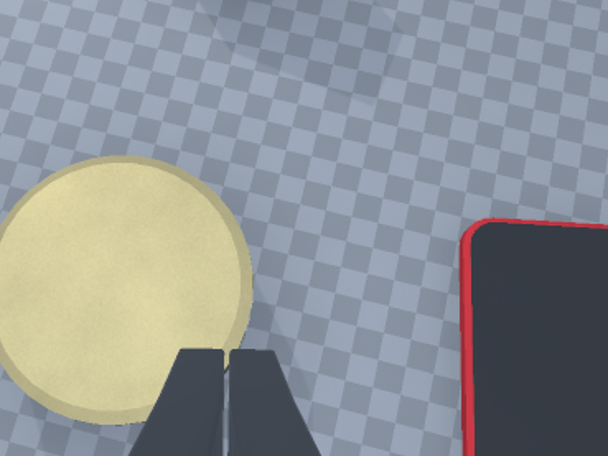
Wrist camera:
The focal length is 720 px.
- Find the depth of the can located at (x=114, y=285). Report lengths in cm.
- 21.5 cm
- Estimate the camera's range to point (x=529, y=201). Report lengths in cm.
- 27.3 cm
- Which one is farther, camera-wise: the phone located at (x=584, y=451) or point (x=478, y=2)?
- point (x=478, y=2)
